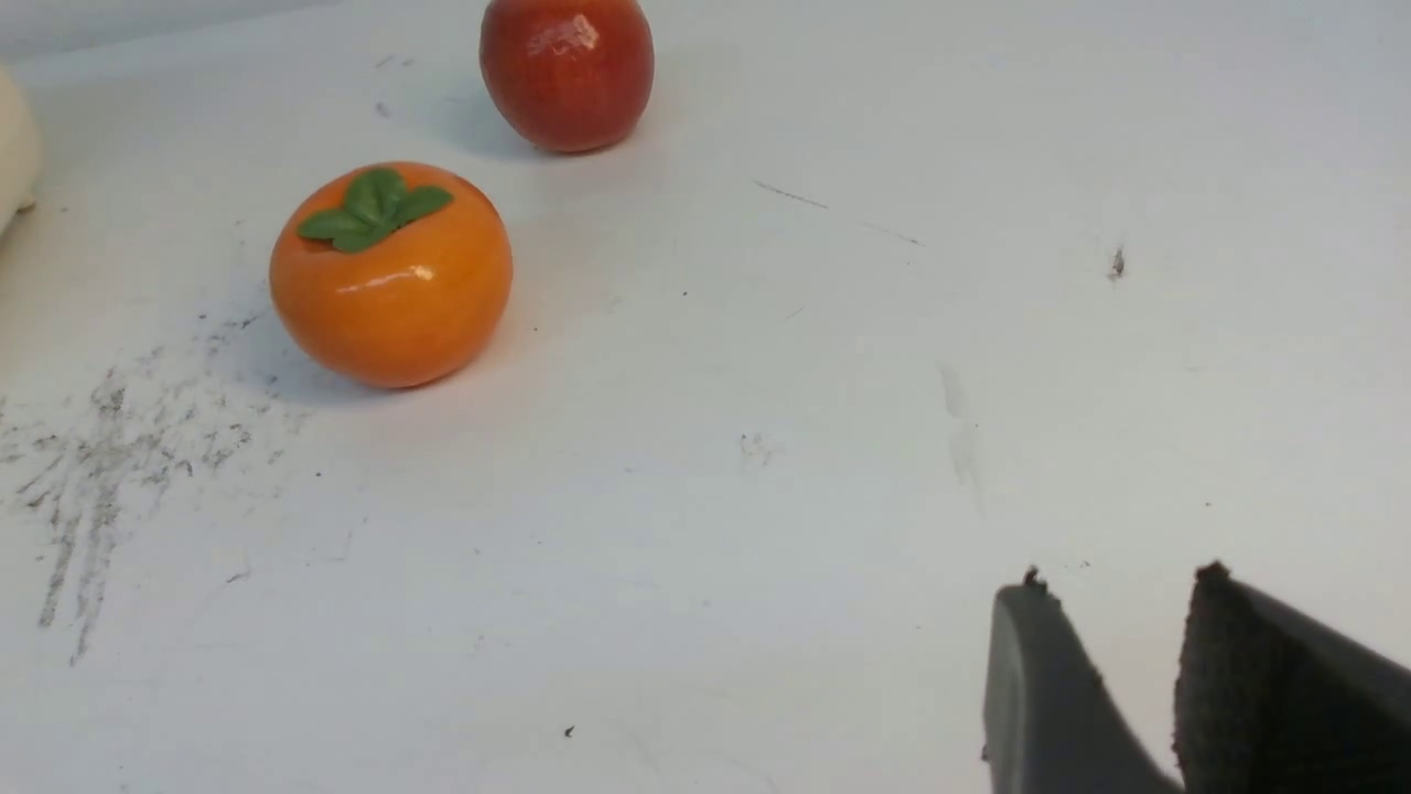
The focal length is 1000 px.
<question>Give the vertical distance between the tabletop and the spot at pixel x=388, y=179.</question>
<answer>approx. 6.1 centimeters</answer>
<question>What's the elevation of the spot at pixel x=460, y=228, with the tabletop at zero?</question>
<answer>approx. 5.3 centimeters</answer>
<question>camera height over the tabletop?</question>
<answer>approx. 22.4 centimeters</answer>
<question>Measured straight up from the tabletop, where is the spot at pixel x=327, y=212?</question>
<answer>approx. 5.8 centimeters</answer>
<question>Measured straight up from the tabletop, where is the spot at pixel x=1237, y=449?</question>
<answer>approx. 0.0 centimeters</answer>
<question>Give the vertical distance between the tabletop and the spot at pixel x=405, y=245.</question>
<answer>approx. 5.7 centimeters</answer>
